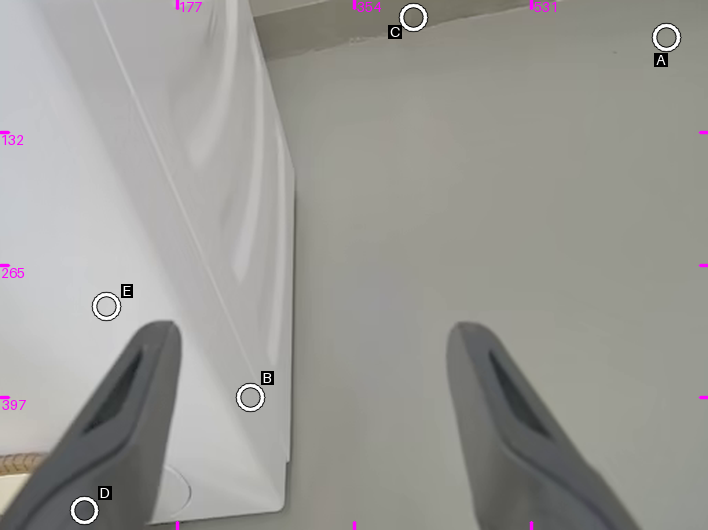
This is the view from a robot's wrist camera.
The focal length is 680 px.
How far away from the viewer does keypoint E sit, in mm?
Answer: 328 millimetres
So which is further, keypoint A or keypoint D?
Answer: keypoint A
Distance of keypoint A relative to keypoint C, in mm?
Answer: 356 millimetres
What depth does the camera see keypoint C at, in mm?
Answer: 1067 millimetres
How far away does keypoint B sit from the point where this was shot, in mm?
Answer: 438 millimetres
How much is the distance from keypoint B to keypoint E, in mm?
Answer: 141 millimetres
